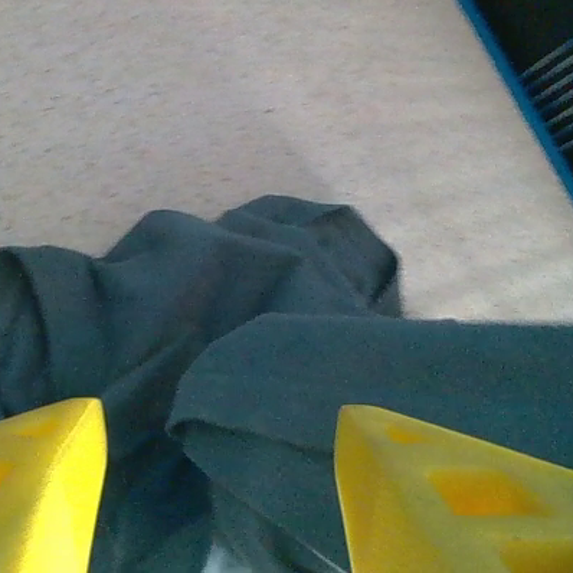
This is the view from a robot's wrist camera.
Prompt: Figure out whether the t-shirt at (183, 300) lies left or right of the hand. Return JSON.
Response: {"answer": "left"}

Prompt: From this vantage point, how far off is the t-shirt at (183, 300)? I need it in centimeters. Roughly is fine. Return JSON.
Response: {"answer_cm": 30}

